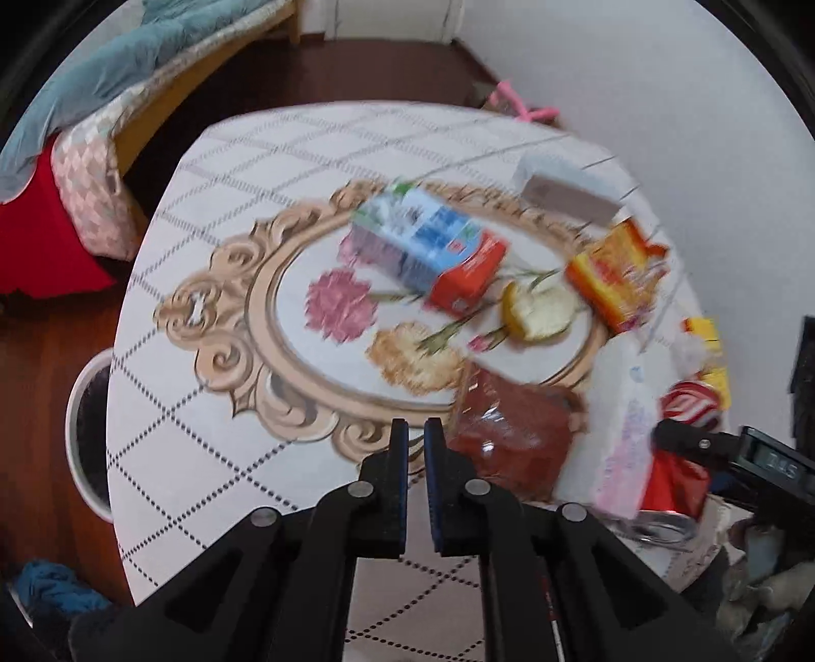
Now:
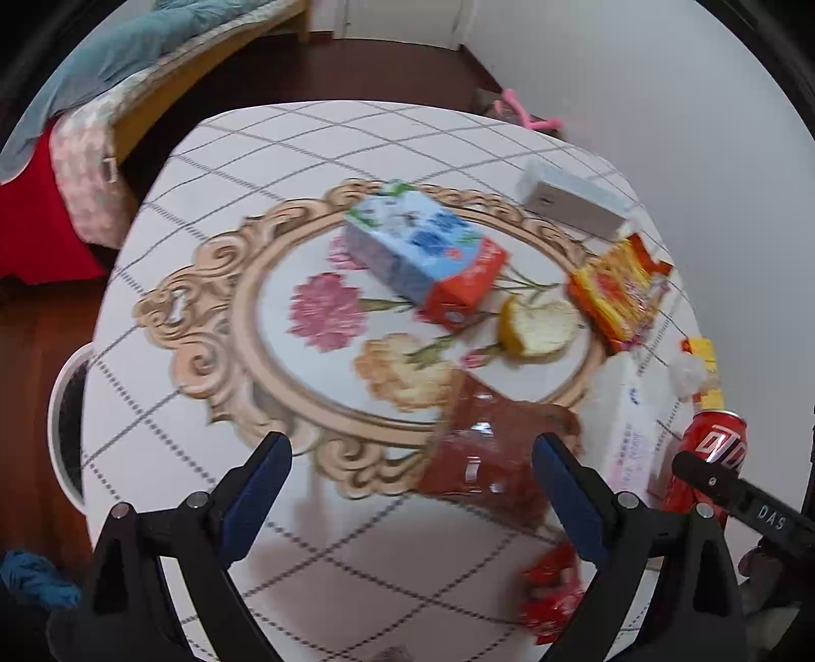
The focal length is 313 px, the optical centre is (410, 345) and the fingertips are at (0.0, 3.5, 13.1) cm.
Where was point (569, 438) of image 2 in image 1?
[574, 415]
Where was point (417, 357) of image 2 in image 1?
[426, 344]
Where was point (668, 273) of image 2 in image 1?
[665, 255]
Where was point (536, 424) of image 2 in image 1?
[543, 406]
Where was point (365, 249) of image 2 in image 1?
[372, 246]
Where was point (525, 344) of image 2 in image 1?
[528, 328]
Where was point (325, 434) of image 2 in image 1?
[344, 419]
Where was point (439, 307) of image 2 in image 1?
[445, 297]
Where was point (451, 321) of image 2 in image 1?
[456, 309]
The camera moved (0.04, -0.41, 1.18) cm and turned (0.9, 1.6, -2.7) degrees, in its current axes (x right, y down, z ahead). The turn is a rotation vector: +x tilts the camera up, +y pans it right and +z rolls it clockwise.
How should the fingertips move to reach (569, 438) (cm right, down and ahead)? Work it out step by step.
Same point in image 1: (574, 415)
Lens distortion: too large to triangulate
Depth ~ 14.8 cm
Right of the camera ~ 8.6 cm
Down from the camera ~ 5.0 cm
From the fingertips = (right, down, depth) - fingertips = (8.6, 5.0, 14.8) - (0.0, 3.5, 13.1) = (8.6, 1.5, 1.7) cm
Would the fingertips close on that exact spot? no
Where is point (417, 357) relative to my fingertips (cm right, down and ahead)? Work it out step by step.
Same point in image 1: (426, 344)
Lens distortion: small
With the camera's turn undone = (426, 344) rotated by (-0.9, -1.6, 2.7) degrees = (417, 349)
Disparity in y = 349 - 357 = -8 px, too small to triangulate
Depth ~ 17.1 cm
Right of the camera = (x - centre x) * depth / focal length = (417 - 410) * 17.1 / 313 = 0.4 cm
Down from the camera = (y - centre y) * depth / focal length = (357 - 345) * 17.1 / 313 = 0.7 cm
From the fingertips = (right, down, depth) - fingertips = (0.4, 0.7, 17.1) - (0.0, 3.5, 13.1) = (0.4, -2.8, 4.0) cm
Would the fingertips close on that exact spot? no
